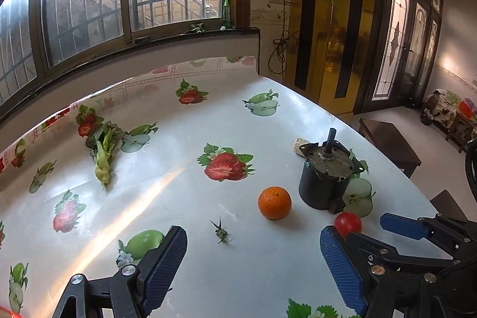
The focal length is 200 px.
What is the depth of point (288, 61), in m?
1.230
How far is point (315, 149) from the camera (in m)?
0.223
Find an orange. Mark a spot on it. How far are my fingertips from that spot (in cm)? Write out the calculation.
Where the fingertips would meet: pixel (252, 226), depth ≈ 13.1 cm
Orange: pixel (274, 204), depth ≈ 20.8 cm
Forward = object depth - fingertip depth = 20.8 - 13.1 = 7.7 cm
Right of the fingertips ≈ 2.3 cm
Down from the fingertips ≈ -0.4 cm
Straight-line distance = √(forward² + right² + down²) = √(7.7² + 2.3² + (-0.4)²) = 8.0 cm
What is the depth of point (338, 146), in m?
0.230
